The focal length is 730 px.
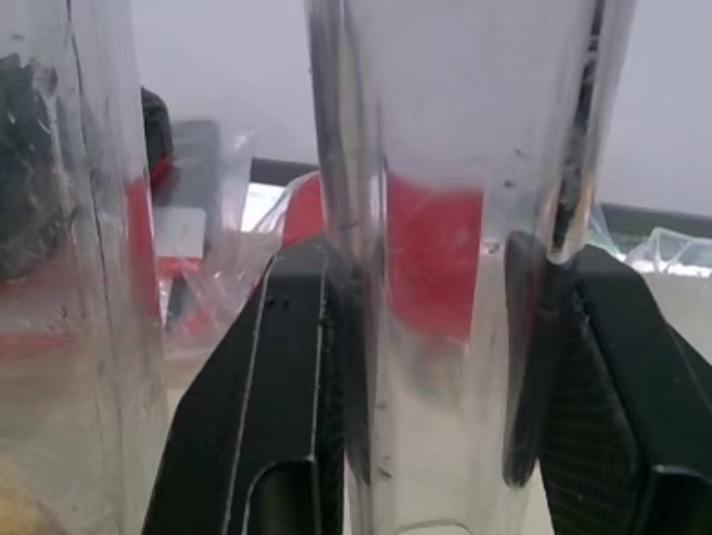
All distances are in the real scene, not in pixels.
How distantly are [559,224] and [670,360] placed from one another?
16 mm

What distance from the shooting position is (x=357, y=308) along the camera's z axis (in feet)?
0.25

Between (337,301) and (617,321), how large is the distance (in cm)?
2.8

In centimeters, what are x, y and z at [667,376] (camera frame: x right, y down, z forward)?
(2.7, 1.0, 6.6)

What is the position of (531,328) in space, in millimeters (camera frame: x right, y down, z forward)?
(18, 6, 77)

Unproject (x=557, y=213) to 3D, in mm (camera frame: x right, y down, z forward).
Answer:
(20, -5, 73)

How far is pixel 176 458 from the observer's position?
2.40 inches

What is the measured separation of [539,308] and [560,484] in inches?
0.74

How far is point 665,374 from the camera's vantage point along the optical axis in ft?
0.22

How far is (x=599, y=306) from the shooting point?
2.89 inches

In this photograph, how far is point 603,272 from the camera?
0.08 meters

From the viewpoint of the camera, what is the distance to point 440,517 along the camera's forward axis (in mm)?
90

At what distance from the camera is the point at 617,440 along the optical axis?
6.4 centimetres

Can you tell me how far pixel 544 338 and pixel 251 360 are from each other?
0.03m

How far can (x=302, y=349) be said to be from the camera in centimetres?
6.9

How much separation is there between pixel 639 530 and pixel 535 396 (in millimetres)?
19

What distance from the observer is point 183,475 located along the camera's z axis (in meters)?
0.06
